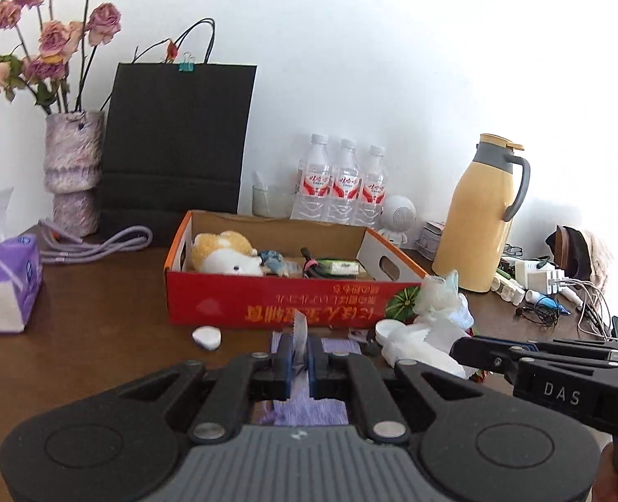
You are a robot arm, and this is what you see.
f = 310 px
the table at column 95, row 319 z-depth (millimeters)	287
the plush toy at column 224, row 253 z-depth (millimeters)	398
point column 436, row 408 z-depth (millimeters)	64
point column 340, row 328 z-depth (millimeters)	368
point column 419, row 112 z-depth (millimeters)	629
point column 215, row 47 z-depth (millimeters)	487
